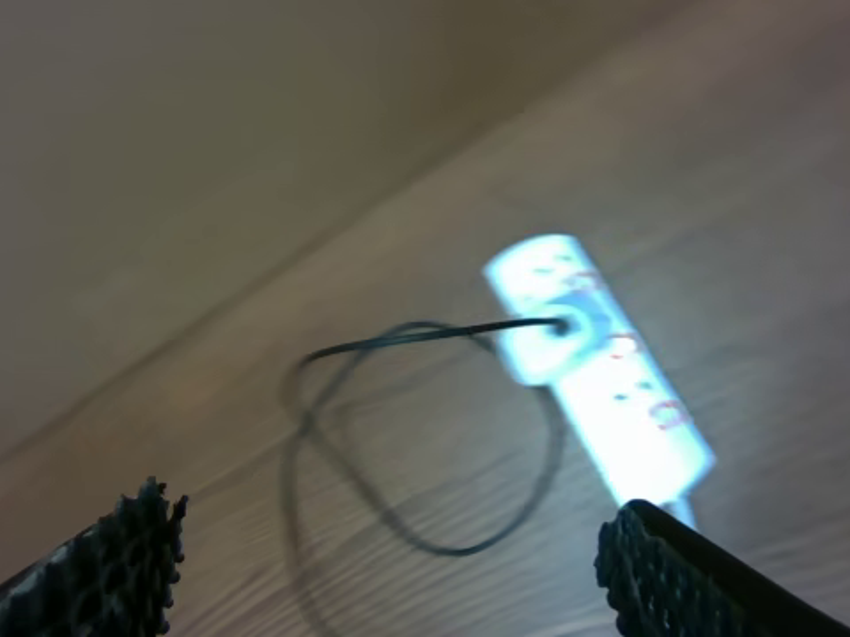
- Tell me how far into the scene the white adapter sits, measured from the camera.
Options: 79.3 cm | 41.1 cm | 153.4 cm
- 41.1 cm
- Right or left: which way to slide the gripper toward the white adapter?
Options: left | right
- right
